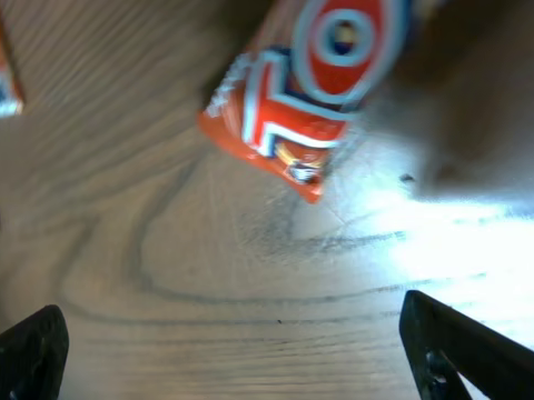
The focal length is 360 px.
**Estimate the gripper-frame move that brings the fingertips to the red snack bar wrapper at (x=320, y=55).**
right 2.4 centimeters / up 6.6 centimeters / forward 2.4 centimeters

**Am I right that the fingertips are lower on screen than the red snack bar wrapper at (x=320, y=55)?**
yes

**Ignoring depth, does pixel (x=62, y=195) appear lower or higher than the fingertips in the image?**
higher

